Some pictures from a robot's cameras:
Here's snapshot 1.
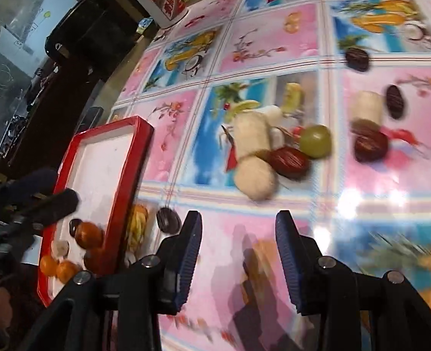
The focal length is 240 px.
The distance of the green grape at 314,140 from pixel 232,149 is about 0.08 metres.
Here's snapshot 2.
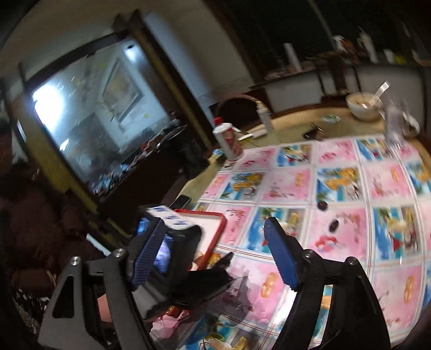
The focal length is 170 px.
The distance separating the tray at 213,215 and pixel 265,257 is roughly 0.20 metres.
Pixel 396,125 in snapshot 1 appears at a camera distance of 0.14 metres.
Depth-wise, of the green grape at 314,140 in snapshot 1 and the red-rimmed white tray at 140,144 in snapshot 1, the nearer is the green grape.
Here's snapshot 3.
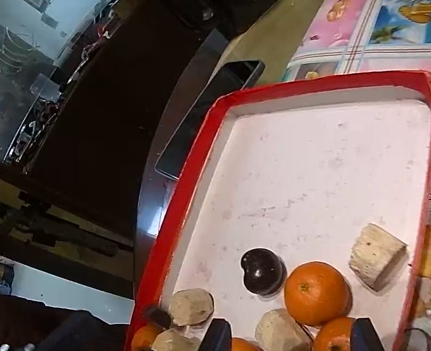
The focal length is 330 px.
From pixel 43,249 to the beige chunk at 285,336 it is 1.23 metres.
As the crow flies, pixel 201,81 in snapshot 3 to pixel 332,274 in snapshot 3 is 0.45 metres.
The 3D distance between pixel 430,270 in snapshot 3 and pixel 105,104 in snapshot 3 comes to 1.21 metres.
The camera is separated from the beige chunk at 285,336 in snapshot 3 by 0.16 metres.
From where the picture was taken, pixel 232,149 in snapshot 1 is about 0.22 metres away.
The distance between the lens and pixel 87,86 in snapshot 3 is 1.11 metres.
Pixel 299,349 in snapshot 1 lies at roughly 0.12 metres from the camera.
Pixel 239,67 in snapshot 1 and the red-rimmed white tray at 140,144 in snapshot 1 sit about 0.15 metres from each other.
